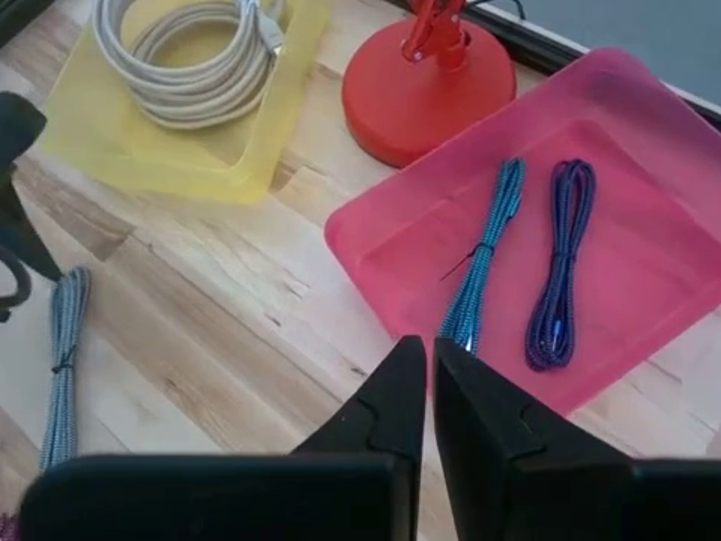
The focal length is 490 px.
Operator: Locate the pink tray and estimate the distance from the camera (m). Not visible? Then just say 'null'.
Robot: column 652, row 179, 0.366 metres
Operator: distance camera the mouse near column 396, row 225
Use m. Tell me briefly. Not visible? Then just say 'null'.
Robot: null
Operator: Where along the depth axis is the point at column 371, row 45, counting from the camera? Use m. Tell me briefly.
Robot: The point at column 371, row 45 lies at roughly 0.431 metres from the camera.
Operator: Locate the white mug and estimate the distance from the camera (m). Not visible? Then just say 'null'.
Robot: null
